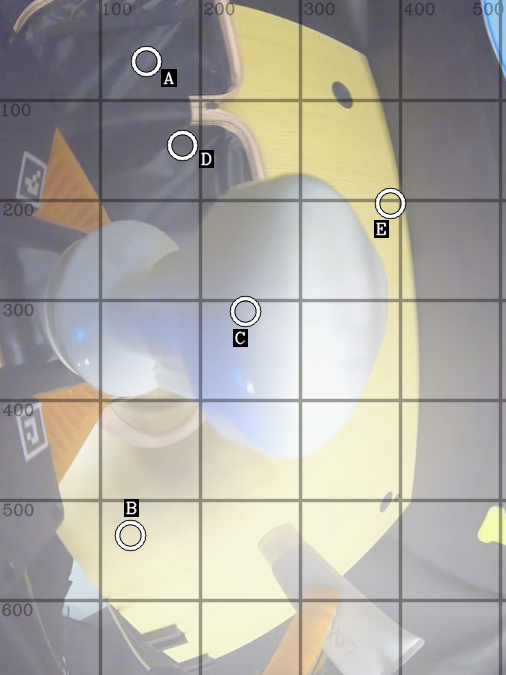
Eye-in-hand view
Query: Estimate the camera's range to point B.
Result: It's about 29 centimeters away.
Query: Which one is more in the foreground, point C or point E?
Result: Point C is the nearer one.
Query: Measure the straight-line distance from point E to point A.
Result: Straight line: 47 centimeters.
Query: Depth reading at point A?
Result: The depth is 19 centimeters.
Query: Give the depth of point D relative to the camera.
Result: Its depth is about 24 centimeters.
